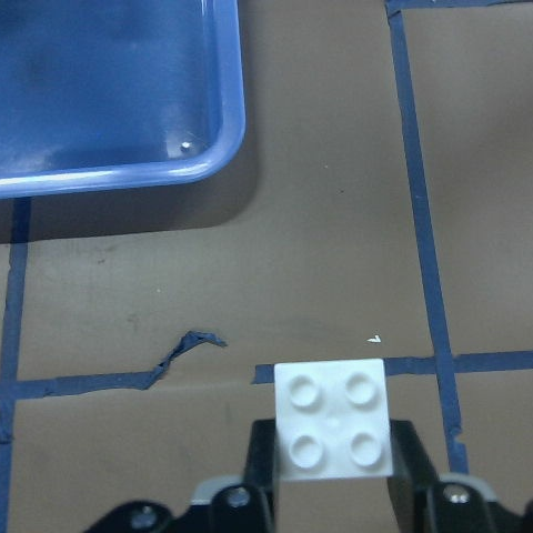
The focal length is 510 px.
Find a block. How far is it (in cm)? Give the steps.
Location: (330, 402)
Edges: (330, 361), (335, 477)
Size in the image = sqrt((335 - 330)^2 + (477 - 361)^2) = 116 px
Actual size: about 3.1 cm
Distance from the camera = focal length * actual size / size in the image = 510 * 3.1 / 116 = 13.6 cm
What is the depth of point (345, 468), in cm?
13.9
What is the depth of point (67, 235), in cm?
30.1
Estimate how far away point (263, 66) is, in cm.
33.4
